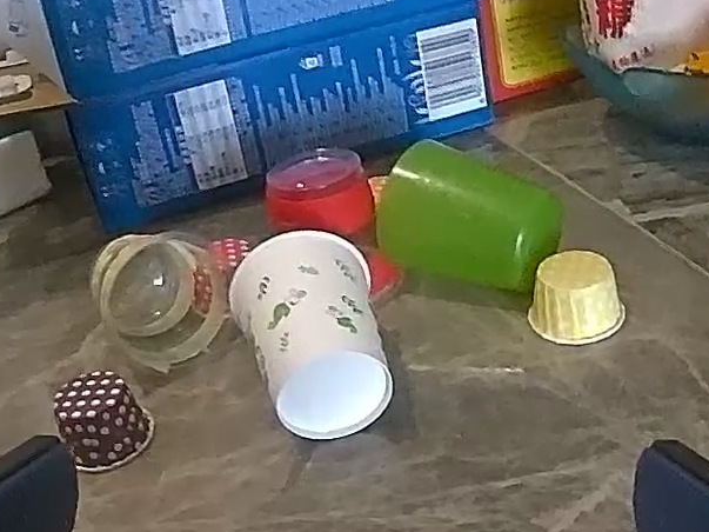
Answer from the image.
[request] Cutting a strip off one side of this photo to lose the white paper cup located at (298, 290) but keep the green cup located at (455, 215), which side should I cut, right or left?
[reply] left
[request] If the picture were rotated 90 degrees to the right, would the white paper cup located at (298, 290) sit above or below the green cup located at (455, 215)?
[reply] above
